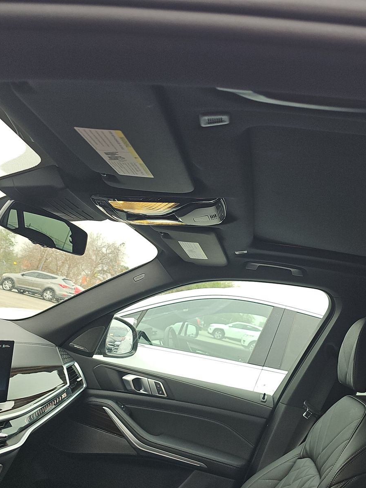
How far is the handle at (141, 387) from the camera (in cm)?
168.6
